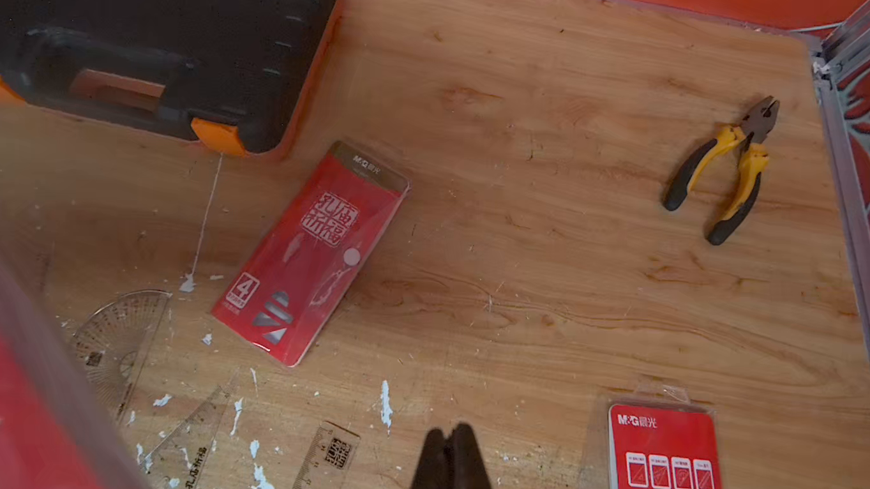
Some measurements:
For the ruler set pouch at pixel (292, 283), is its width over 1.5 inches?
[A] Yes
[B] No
[A]
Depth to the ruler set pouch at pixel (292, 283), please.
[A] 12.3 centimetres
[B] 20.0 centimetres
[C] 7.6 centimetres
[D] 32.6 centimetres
[D]
